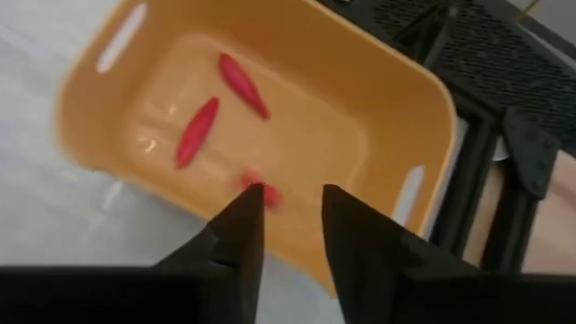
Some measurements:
| left/right shift for the yellow tray @ (115, 79) | Left: 100 mm. |
| the yellow tray @ (115, 79) ahead of fingertips along the gripper's axis | 107 mm. |
| Image up/down needed from the gripper's centerline for the yellow tray @ (115, 79) | Up. |
